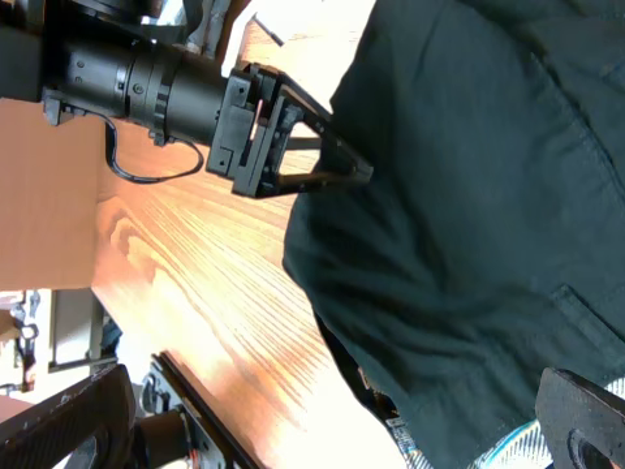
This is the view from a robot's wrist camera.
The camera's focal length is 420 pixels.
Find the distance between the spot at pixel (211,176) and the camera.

54.2 cm

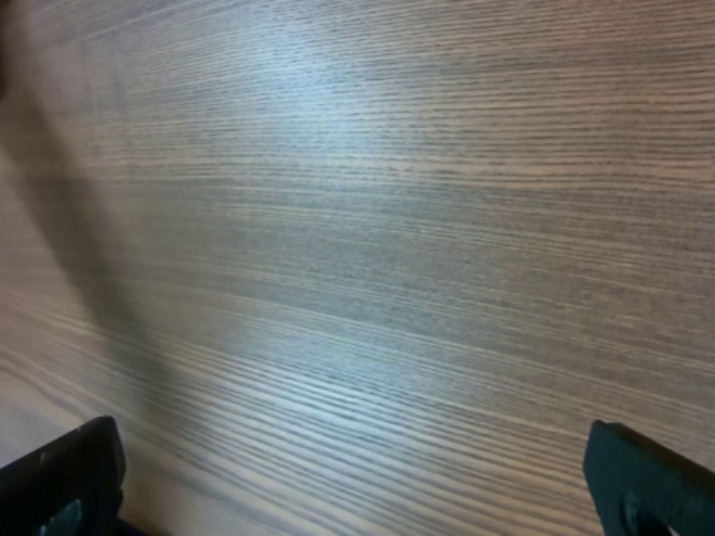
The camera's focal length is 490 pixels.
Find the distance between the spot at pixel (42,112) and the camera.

40.7 cm

